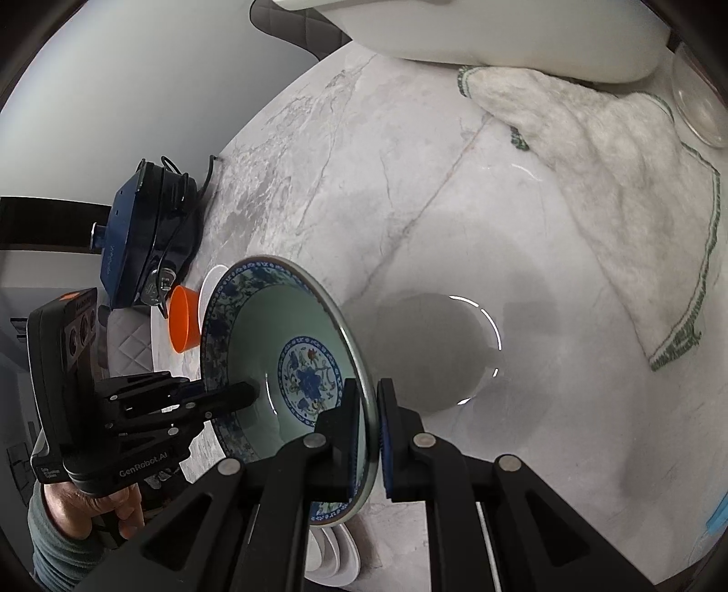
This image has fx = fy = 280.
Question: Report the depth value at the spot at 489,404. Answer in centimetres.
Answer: ~18.2 centimetres

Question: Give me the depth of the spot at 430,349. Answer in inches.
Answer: ~8.2 inches

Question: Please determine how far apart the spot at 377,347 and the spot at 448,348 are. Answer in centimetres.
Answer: ~6.1 centimetres

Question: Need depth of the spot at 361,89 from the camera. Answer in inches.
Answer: ~9.7 inches

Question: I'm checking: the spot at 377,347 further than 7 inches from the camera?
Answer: yes

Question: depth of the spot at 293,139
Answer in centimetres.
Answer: ~30.4 centimetres

